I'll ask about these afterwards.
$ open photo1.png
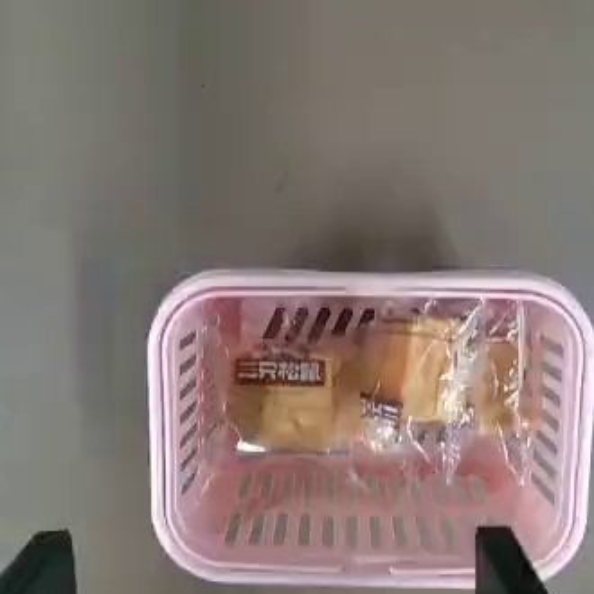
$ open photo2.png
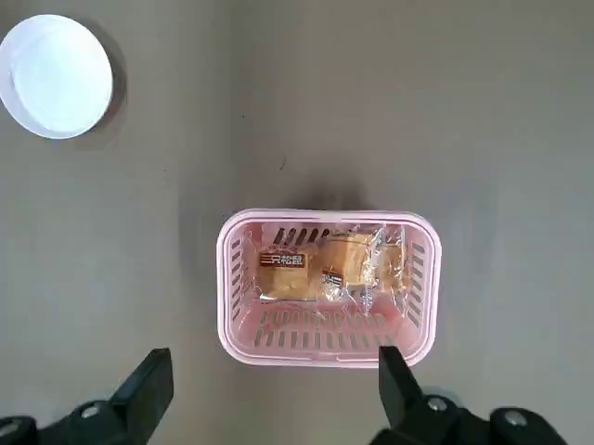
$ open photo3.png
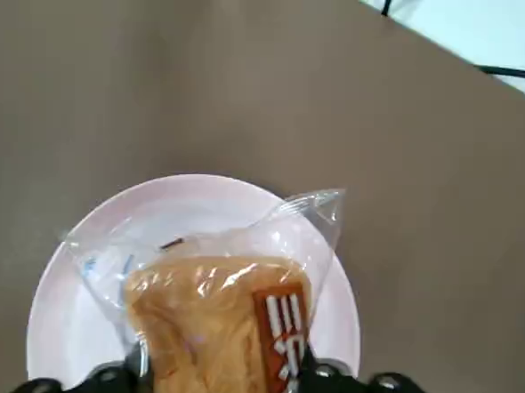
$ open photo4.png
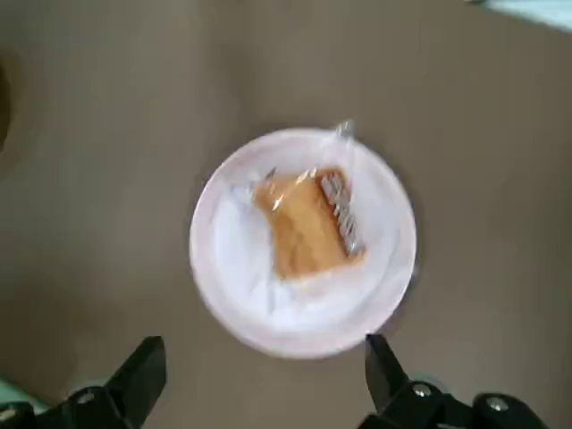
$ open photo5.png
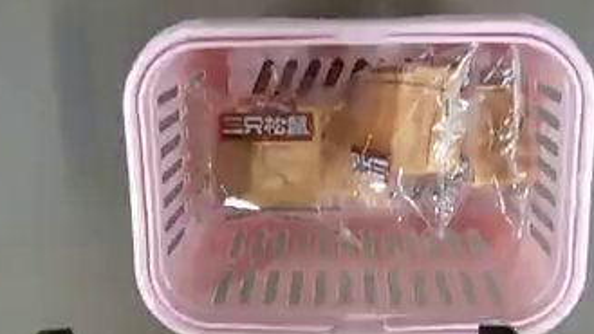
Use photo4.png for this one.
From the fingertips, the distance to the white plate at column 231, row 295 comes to 6 inches.
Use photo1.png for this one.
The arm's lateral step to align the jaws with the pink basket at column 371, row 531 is 2 inches right.
